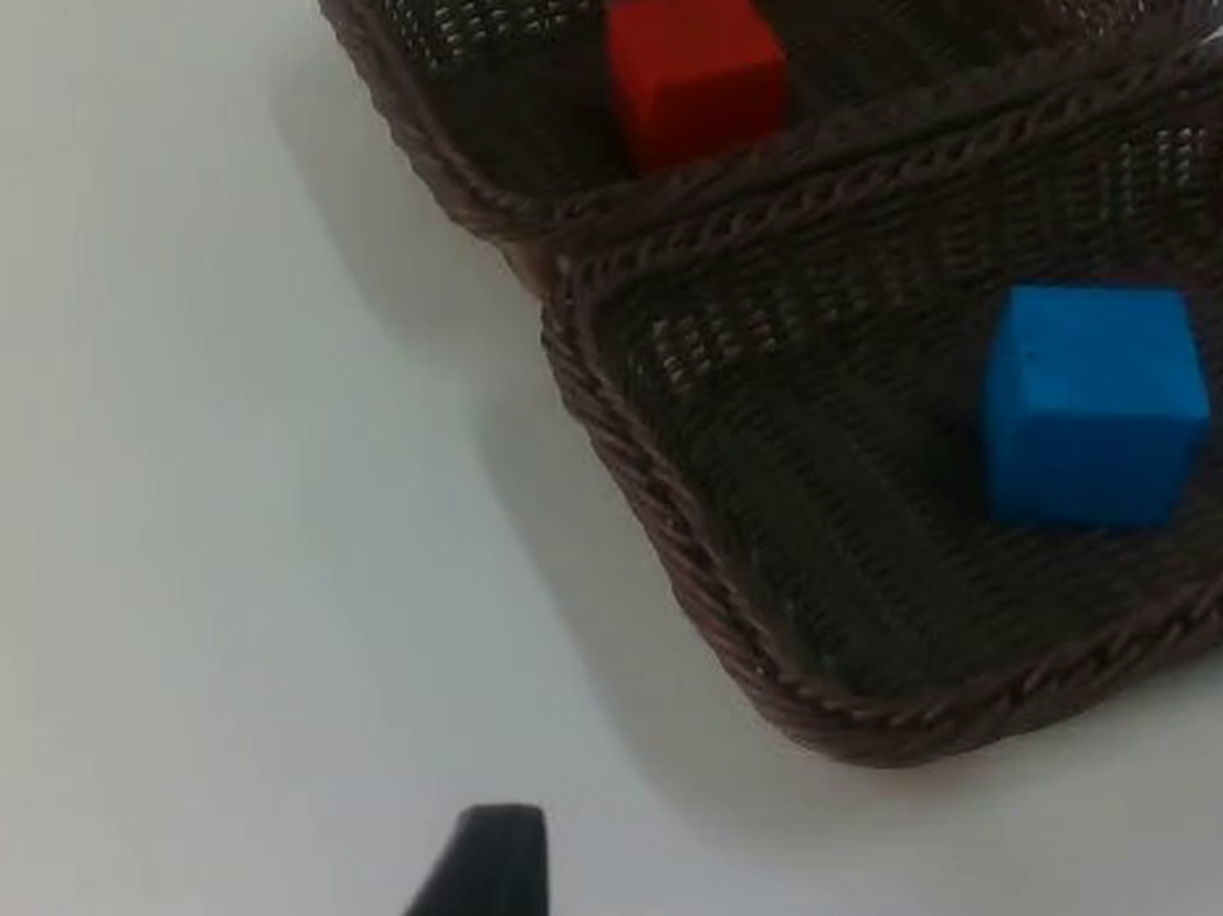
<question>Relative to the blue cube at 1095,413, which way is the red cube at 694,53 in the photo: right or left? Return JSON.</question>
<answer>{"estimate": "left"}</answer>
<question>In this photo, which way must the red cube at 694,53 travel vertically to reach the blue cube at 1095,413: up or down? Return JSON.</question>
<answer>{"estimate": "down"}</answer>
<question>width of the blue cube at 1095,413 more than 3 cm? Return JSON.</question>
<answer>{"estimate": true}</answer>
